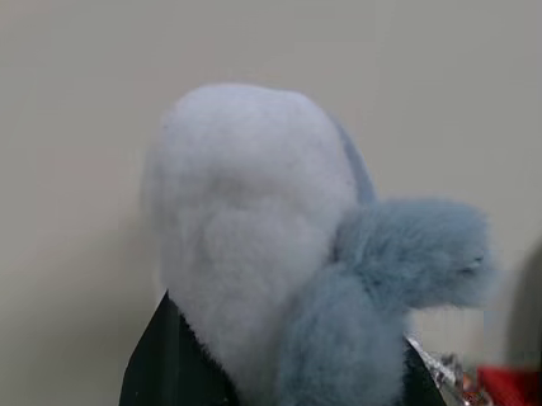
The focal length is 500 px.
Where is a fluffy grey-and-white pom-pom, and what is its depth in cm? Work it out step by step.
Pixel: (282, 249)
Endpoints: (180, 311), (460, 203)
Size in the image = √((460 − 180)² + (311 − 203)²) = 300 px
True size ≈ 4.0 cm
Depth = focal length × true size / size in the image = 500 × 4.0 / 300 = 6.7 cm
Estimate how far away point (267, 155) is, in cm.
7.3
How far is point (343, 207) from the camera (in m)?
0.073
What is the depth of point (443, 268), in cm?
6.2
